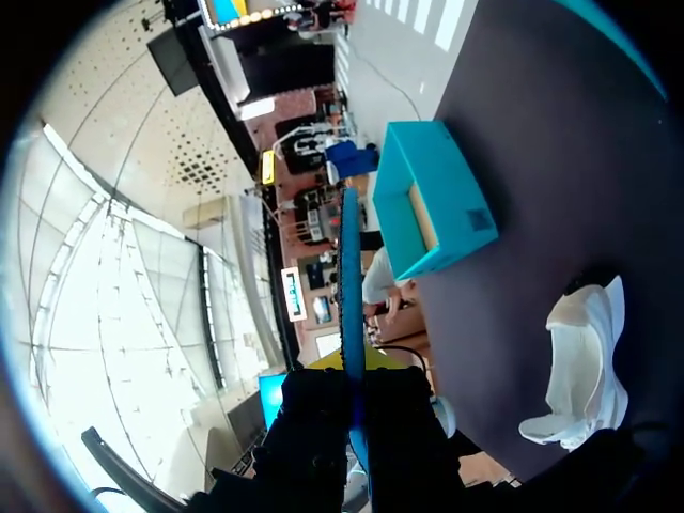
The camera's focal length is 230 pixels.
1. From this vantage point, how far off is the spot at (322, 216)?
about 554 cm
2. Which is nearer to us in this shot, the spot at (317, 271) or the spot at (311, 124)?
the spot at (311, 124)
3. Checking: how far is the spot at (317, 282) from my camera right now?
about 687 cm
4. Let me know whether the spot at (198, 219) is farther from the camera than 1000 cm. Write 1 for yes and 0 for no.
0
